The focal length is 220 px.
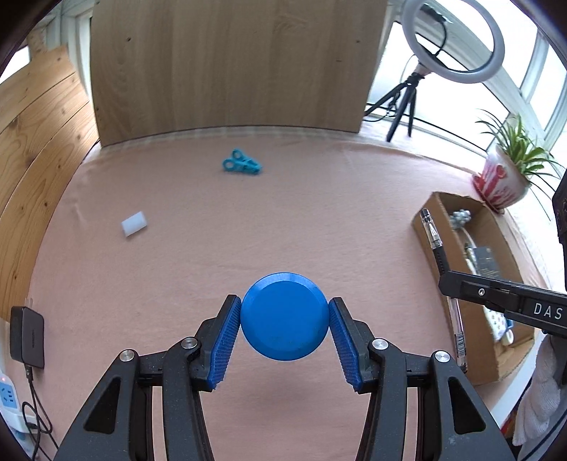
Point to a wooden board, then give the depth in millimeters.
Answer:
(230,63), 289 millimeters

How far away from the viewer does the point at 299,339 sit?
0.105 meters

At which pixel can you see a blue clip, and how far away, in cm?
(241, 164), 28.5 cm

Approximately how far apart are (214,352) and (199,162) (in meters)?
0.289

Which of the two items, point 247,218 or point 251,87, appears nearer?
point 247,218

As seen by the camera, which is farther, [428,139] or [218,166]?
[428,139]

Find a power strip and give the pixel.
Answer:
[8, 396]

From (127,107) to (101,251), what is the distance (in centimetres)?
27.6

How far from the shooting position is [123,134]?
0.313 meters

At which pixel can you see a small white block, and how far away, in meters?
(134, 224), 0.209 meters

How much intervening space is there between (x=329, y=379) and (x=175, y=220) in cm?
23.1

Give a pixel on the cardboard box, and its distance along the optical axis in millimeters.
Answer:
(441, 220), 226 millimeters

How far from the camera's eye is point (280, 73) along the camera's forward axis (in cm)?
32.2

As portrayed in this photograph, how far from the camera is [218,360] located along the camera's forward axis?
7.2cm

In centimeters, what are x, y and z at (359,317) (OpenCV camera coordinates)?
(7.6, 8.6, 19.7)

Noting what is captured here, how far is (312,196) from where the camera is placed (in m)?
0.286

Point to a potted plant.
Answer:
[505,174]

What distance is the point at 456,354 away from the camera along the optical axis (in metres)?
0.176

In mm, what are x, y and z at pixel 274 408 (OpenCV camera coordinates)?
(-8, 146, 138)

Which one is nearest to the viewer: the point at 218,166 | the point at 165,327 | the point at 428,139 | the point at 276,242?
the point at 165,327

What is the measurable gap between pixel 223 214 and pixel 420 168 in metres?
0.412

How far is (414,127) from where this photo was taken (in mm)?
567

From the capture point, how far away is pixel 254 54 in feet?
0.941
